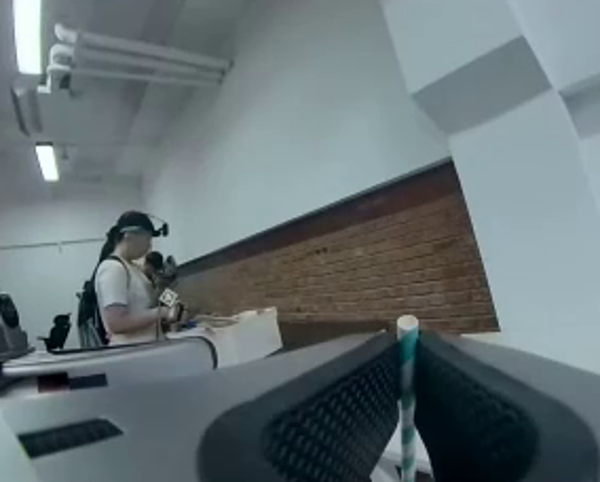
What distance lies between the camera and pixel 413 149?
1149 mm

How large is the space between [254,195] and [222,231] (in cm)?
66.8

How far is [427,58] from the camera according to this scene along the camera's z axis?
2.657 ft

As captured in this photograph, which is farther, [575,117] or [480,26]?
[575,117]

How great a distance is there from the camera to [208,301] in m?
3.763

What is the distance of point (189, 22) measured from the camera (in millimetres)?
2273

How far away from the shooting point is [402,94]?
3.752 ft

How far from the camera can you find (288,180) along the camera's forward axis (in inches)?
74.16

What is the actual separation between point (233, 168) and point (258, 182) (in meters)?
0.422

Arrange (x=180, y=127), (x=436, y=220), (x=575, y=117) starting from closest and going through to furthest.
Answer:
1. (x=575, y=117)
2. (x=436, y=220)
3. (x=180, y=127)

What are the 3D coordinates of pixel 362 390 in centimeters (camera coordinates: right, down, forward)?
(1.7, 4.6, 9.7)

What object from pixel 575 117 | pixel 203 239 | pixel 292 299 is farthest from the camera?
pixel 203 239

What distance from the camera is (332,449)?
0.087 meters

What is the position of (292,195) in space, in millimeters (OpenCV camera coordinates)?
(-47, -257, 1870)

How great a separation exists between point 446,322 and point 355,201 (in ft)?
2.448

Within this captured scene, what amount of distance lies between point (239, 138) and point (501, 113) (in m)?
1.929

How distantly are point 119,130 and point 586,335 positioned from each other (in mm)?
4840

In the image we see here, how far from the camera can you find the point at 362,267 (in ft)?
5.520

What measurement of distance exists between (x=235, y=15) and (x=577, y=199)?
2681 millimetres

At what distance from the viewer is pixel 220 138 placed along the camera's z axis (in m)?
2.641

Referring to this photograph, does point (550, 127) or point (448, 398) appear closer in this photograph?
point (448, 398)

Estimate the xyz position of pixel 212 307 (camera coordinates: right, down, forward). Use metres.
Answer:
(-0.956, 0.723, 3.670)
